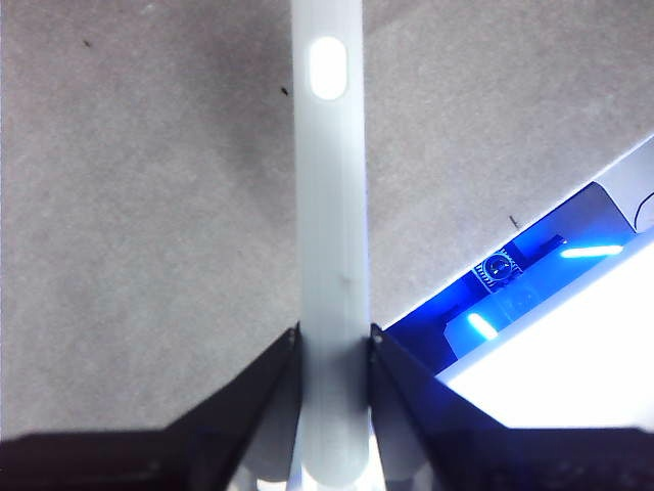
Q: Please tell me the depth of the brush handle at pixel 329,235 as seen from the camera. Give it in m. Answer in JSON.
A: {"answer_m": 0.113}
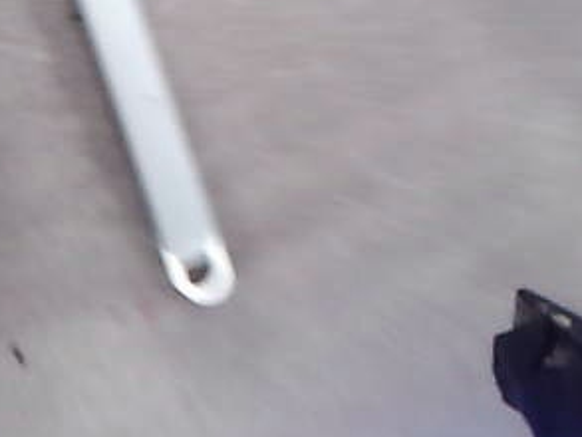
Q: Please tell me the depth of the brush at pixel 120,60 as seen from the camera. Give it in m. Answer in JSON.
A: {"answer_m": 0.306}
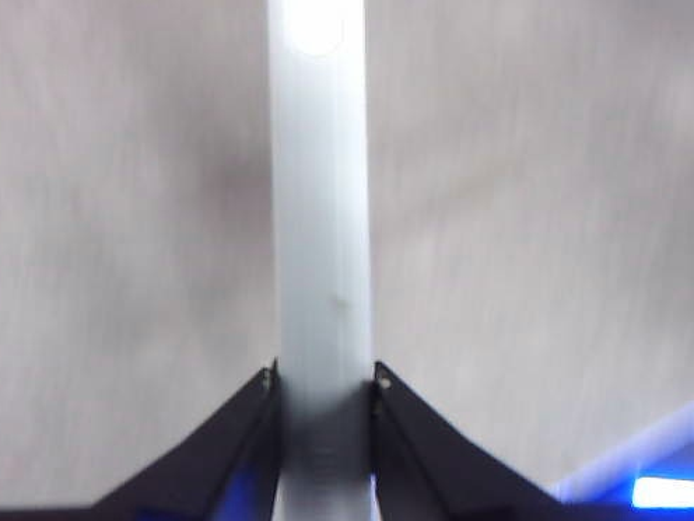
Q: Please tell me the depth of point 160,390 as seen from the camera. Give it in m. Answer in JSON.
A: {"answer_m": 0.305}
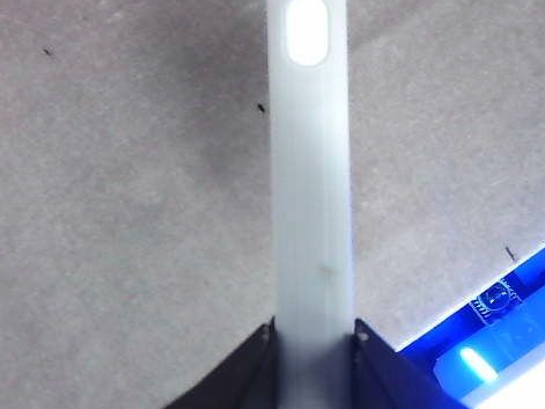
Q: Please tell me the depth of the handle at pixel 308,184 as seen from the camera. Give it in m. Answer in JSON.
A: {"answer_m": 0.113}
